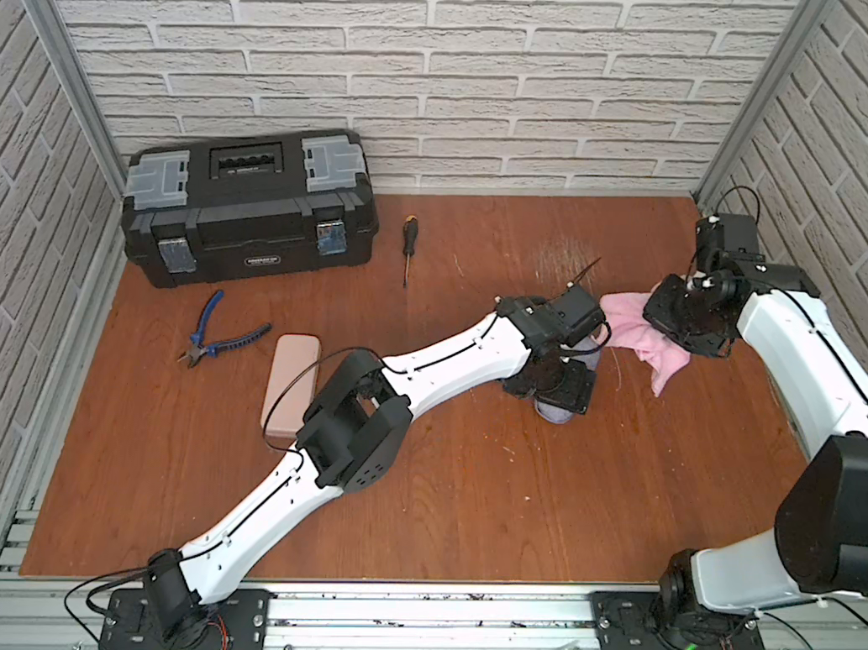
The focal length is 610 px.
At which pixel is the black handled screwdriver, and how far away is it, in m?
(408, 235), 1.142 m
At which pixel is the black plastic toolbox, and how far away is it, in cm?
(298, 202), 97.4 cm
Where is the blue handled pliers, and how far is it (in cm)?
(198, 348), 98.4 cm
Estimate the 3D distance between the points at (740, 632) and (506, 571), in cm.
26.7
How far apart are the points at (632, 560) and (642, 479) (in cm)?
11.2
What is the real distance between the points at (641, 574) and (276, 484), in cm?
51.1
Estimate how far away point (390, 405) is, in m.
0.588
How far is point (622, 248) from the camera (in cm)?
114.3
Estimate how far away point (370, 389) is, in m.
0.636
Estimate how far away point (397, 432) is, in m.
0.575
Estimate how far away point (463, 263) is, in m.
1.119
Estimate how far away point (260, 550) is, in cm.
65.2
